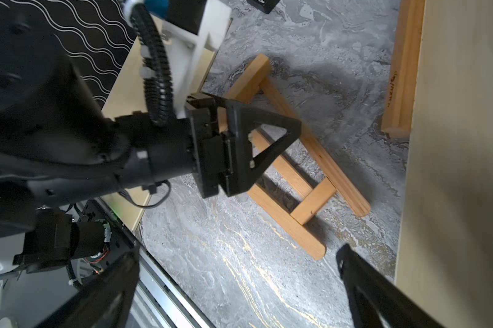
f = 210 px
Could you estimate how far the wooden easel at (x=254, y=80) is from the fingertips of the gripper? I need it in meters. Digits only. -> 0.252
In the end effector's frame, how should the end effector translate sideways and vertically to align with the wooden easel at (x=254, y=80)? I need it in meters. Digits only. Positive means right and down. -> (0.015, -0.034)
